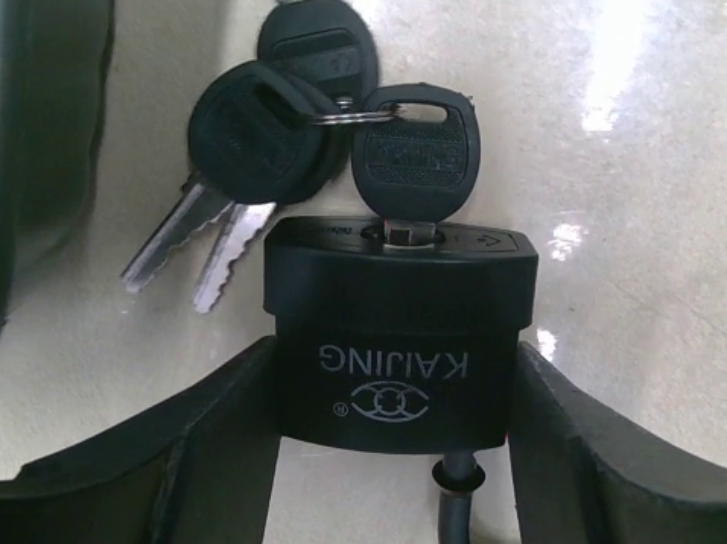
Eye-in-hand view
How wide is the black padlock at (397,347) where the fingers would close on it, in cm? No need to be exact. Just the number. 5
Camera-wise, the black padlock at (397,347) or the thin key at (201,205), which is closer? black padlock
